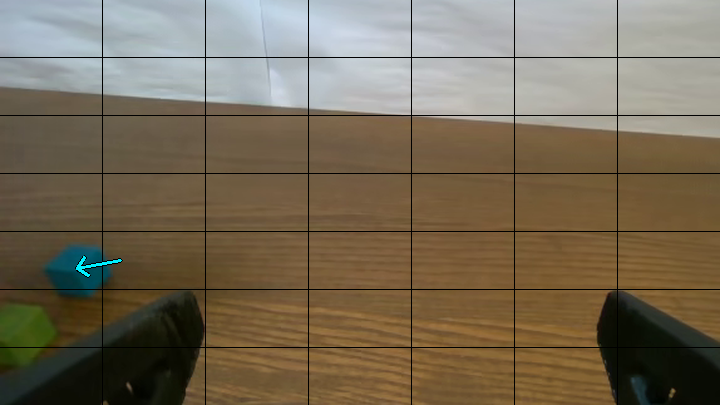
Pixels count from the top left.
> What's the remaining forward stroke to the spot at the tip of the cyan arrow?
6.3 inches
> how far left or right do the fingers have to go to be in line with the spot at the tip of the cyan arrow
left: 9.6 inches
